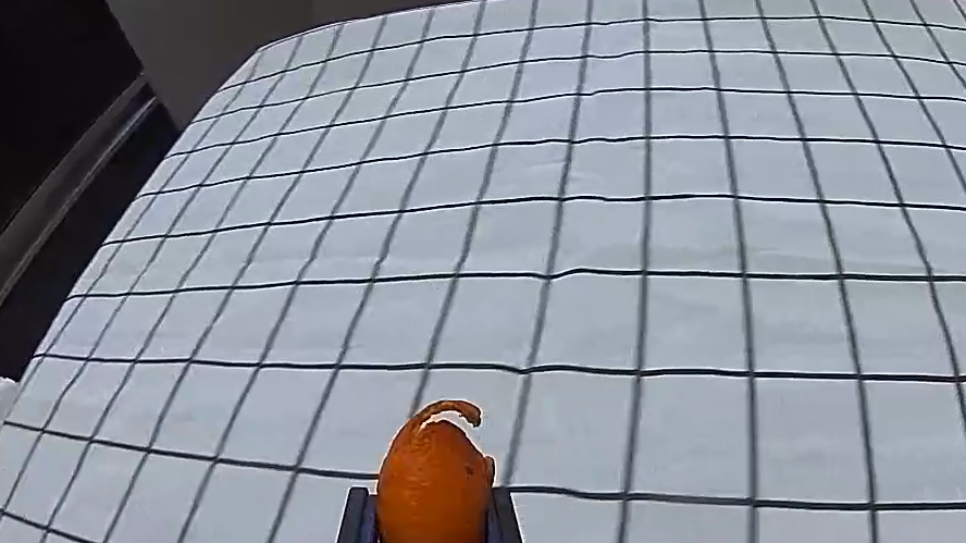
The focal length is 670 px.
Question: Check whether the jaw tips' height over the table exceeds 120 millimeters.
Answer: No

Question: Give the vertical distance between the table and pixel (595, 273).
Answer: 0 millimeters

